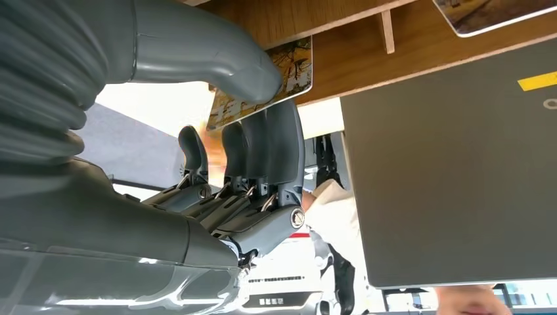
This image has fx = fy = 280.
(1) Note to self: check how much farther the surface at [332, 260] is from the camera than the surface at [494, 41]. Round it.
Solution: 153 cm.
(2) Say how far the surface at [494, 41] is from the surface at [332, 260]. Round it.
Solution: 167 cm.
